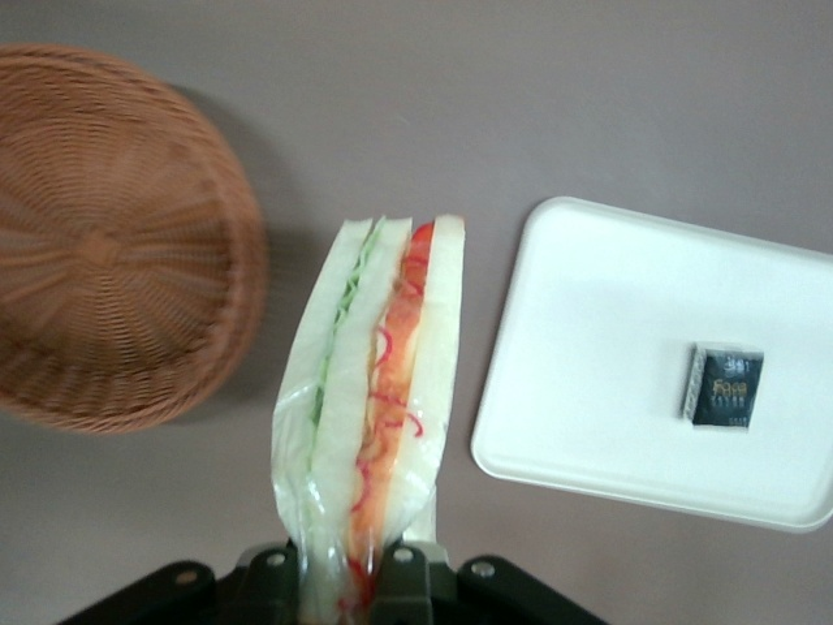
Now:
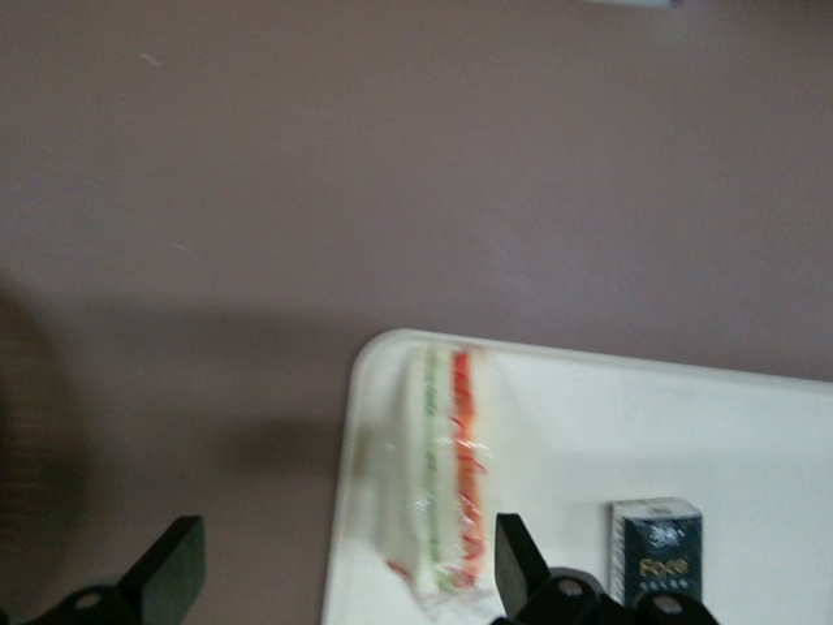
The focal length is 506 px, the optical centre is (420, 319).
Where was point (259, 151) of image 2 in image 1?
[471, 43]
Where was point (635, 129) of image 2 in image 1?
[773, 47]
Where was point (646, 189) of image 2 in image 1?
[770, 100]
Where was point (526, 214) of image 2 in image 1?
[671, 114]
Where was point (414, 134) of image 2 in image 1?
[594, 39]
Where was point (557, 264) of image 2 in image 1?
[688, 157]
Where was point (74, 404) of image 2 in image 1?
[317, 233]
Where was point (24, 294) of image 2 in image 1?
[285, 145]
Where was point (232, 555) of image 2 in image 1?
hidden
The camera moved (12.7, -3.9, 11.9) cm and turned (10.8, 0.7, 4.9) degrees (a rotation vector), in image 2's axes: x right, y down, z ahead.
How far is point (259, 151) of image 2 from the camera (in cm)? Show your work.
In image 1: (471, 43)
Lens distortion: small
Corrected for the turn = (471, 43) rotated by (-10.8, -0.7, -4.9) degrees = (443, 154)
Disparity in x = 443 - 259 = 184 px
Pixels from centre = 443 - 420 = 23 px
Depth = (focal length * move right - pixels from centre * move ahead) / disparity = (506 * 12.7 - 23 * 11.9) / 184 = (6426.2 - 273.7) / 184 = 6152.5 / 184 = 33.4 cm
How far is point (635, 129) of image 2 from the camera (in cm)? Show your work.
In image 1: (773, 47)
Lens distortion: small
Corrected for the turn = (773, 47) rotated by (-10.8, -0.7, -4.9) degrees = (717, 136)
Disparity in x = 717 - 635 = 82 px
Pixels from centre = 717 - 420 = 297 px
Depth = (focal length * move right - pixels from centre * move ahead) / disparity = (506 * 12.7 - 297 * 11.9) / 82 = (6426.2 - 3534.3) / 82 = 2891.9 / 82 = 35.3 cm
